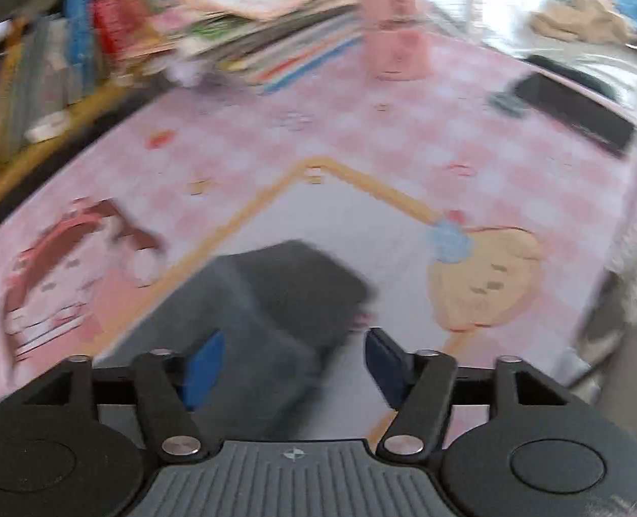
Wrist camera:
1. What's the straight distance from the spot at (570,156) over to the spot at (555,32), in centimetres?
~125.5 centimetres
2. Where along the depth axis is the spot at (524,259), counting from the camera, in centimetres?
~24.0 centimetres
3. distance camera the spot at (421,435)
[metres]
~0.061 metres
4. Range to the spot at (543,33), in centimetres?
~105.1 centimetres
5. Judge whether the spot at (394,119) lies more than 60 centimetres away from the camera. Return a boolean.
false
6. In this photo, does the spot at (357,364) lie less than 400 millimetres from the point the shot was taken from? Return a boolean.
true
